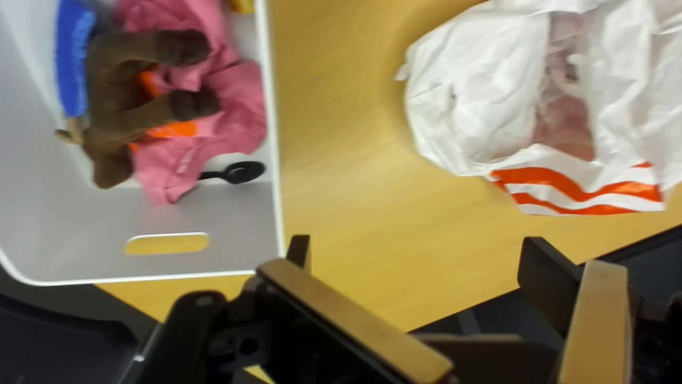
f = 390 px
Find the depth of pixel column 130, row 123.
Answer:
around 0.359 m
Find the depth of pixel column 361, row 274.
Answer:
around 0.741 m
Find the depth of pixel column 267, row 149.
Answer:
around 0.510 m
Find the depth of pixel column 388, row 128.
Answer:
around 0.530 m
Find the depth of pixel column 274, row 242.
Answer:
around 0.475 m
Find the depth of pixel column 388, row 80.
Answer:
around 0.483 m
